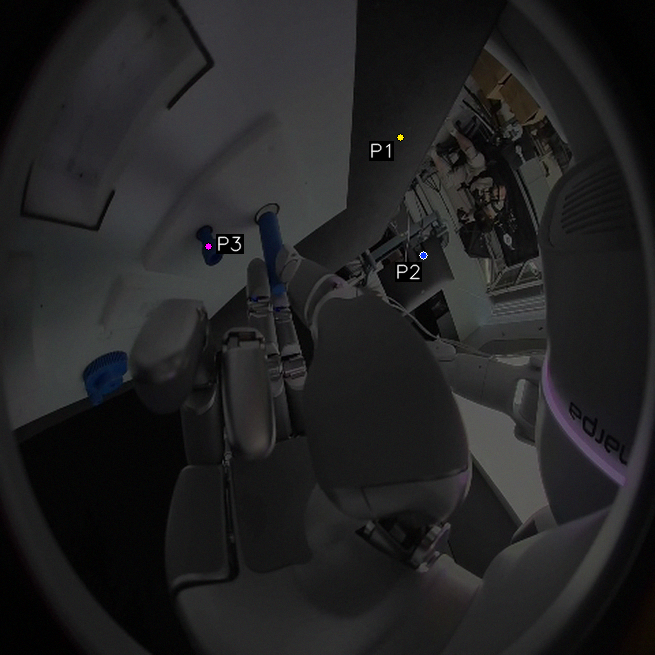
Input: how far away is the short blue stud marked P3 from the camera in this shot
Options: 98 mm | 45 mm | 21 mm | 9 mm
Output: 98 mm
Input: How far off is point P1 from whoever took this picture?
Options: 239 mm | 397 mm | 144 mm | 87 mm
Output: 144 mm
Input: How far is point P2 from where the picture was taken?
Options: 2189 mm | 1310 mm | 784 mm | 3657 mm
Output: 1310 mm
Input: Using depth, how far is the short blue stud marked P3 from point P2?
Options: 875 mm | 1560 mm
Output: 1560 mm
